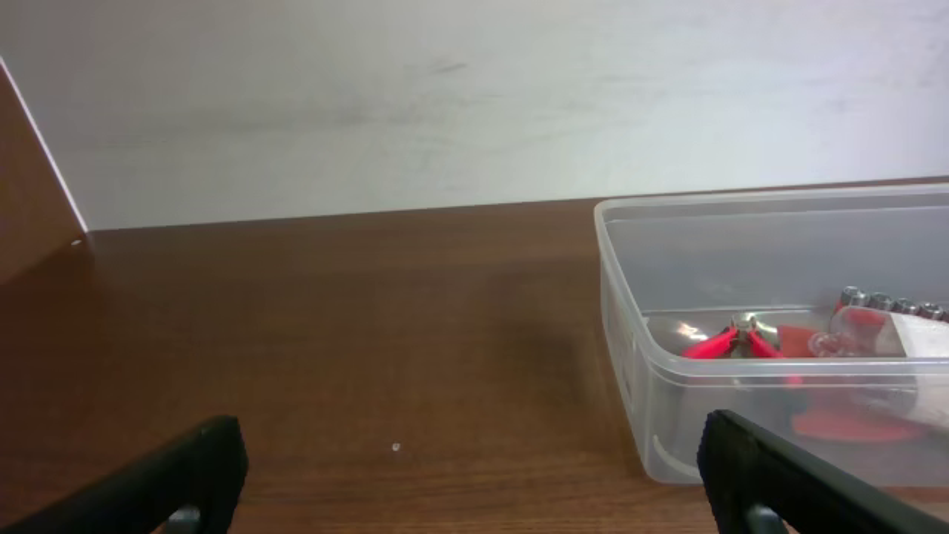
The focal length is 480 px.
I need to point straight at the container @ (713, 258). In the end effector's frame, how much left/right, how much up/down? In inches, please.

Right 7.3 inches, down 3.4 inches.

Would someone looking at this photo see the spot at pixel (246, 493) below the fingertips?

Yes.

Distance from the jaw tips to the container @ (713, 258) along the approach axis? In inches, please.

10.5 inches.

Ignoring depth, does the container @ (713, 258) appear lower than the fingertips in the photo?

No.

